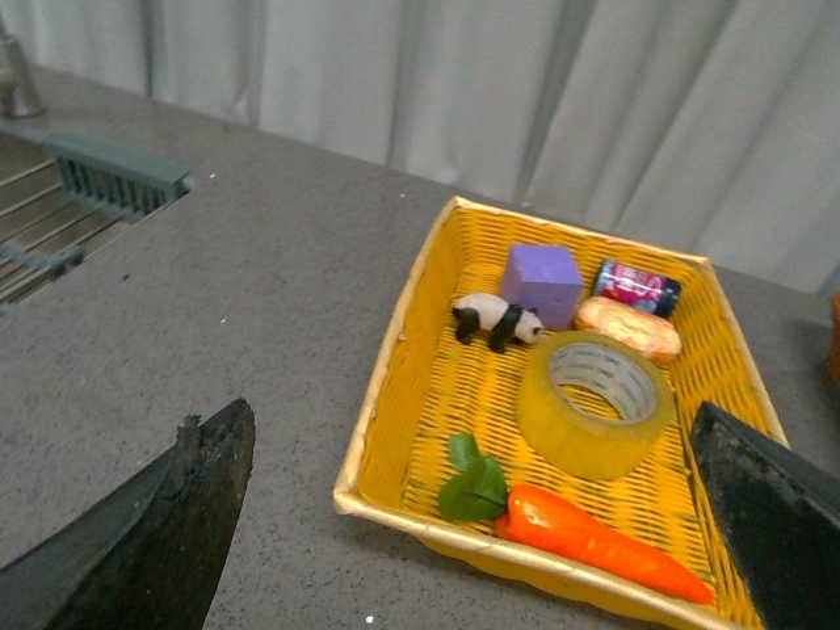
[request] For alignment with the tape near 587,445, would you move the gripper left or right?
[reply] Right.
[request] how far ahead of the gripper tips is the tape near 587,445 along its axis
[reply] 19.7 centimetres.
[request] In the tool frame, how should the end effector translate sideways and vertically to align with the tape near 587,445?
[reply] Right by 10.9 centimetres and down by 18.9 centimetres.
